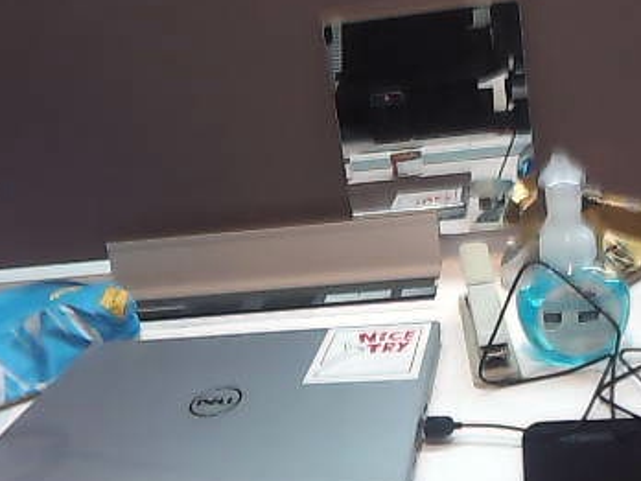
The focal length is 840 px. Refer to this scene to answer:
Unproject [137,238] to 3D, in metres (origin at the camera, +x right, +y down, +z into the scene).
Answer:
(-0.209, -0.003, 0.991)

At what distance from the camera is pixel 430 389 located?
0.634 metres

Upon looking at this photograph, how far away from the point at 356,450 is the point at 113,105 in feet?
1.722

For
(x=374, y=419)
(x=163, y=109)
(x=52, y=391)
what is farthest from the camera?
(x=163, y=109)

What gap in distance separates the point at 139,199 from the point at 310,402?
430 millimetres

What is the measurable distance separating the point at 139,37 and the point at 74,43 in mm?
72

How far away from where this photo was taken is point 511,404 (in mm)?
609

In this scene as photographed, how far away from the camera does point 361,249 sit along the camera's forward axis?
88.1cm

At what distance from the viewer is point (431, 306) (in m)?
0.783

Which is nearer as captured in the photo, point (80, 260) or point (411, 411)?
point (411, 411)

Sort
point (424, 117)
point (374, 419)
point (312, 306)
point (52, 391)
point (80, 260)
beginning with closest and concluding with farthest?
point (374, 419)
point (52, 391)
point (312, 306)
point (80, 260)
point (424, 117)

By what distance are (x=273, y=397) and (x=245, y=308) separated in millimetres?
234

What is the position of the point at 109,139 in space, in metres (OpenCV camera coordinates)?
(-0.229, -0.112, 0.945)

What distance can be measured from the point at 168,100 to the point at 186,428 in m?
0.407

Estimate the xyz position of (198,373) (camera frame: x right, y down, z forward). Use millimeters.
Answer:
(-99, 108, 701)

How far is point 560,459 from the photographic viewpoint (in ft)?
1.751

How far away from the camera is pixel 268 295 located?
889 millimetres

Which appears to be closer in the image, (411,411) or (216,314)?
(411,411)

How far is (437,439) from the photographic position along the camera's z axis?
1.926 ft

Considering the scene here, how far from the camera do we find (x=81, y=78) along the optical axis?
920 mm

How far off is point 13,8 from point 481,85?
4.565 ft

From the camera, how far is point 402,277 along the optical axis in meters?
0.864

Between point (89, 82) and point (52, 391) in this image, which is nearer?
point (52, 391)
